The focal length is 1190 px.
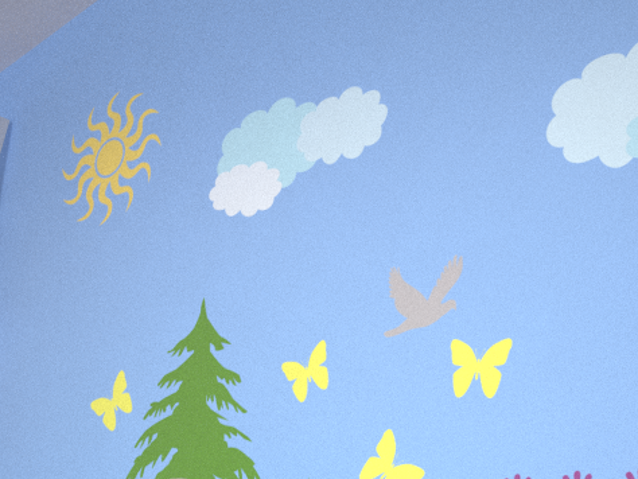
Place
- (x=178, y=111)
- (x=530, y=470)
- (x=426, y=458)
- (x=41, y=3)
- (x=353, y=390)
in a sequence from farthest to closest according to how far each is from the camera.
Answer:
1. (x=41, y=3)
2. (x=178, y=111)
3. (x=353, y=390)
4. (x=426, y=458)
5. (x=530, y=470)

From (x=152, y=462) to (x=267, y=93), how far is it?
713 millimetres

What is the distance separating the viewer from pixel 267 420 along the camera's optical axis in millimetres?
2022

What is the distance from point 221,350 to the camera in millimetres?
2146

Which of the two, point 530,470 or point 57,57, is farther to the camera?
point 57,57

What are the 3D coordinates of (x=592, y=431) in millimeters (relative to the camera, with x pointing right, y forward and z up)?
(376, 1604, -263)

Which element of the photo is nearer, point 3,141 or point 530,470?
point 530,470

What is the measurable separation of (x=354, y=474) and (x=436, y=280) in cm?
33

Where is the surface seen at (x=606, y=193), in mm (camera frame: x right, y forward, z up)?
(413, 1699, 67)

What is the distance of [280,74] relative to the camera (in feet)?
7.36

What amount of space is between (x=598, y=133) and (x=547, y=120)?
0.10 meters

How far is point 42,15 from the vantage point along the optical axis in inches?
108

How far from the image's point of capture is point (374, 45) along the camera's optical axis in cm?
210

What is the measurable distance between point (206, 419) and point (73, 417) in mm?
385

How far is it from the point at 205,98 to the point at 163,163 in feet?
0.50

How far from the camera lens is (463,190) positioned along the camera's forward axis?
188 cm

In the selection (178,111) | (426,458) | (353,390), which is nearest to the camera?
(426,458)

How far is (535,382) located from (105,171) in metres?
1.18

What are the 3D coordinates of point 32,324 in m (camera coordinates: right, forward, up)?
(-0.60, 2.55, -0.18)

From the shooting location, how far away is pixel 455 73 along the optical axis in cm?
196

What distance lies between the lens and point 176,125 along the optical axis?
241 centimetres

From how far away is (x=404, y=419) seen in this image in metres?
1.83
